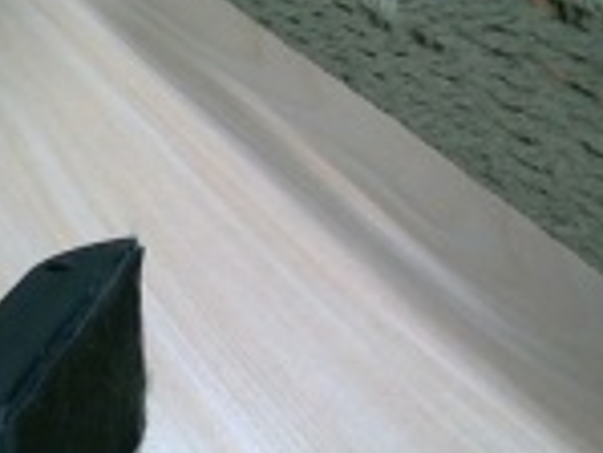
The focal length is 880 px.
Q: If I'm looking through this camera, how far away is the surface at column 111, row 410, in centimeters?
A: 9.0 centimeters
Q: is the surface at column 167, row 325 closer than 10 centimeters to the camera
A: no
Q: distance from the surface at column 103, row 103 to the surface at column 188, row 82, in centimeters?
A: 4.2 centimeters
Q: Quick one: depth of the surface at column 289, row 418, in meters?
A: 0.267 meters
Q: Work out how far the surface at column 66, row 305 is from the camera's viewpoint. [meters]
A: 0.084 meters
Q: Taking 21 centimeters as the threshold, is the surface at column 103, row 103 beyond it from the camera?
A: yes
